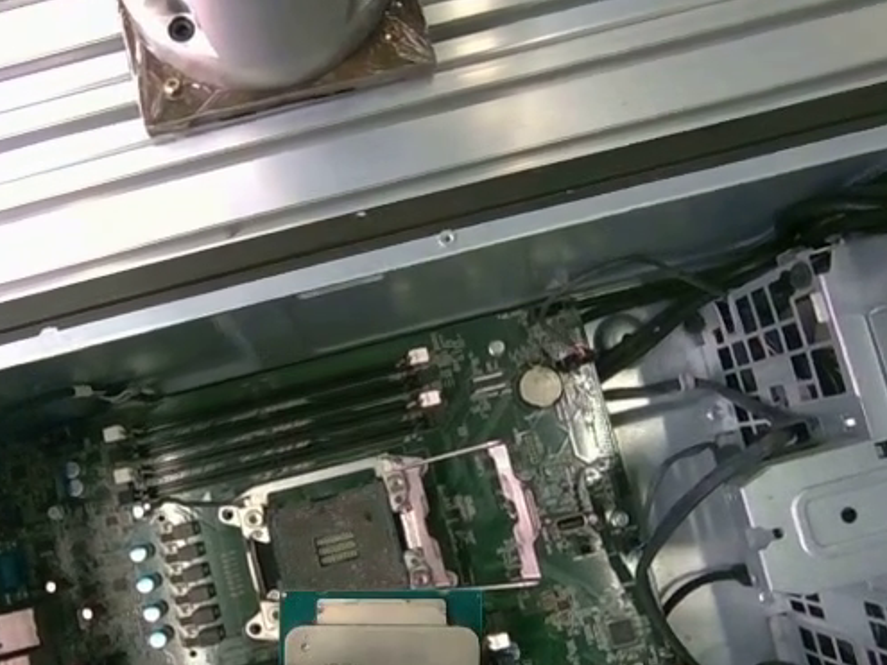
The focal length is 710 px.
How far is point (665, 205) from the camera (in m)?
0.204
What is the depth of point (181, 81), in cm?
37.4
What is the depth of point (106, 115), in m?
0.385
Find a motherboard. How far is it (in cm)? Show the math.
Pixel: (443, 459)
Edges: (32, 661), (635, 532)
Span in the image = √((635 - 32)² + (661 - 532)²) = 617 px
Real span ≈ 28.6 cm
Depth = focal length × real span / span in the image = 710 × 28.6 / 617 = 32.9 cm
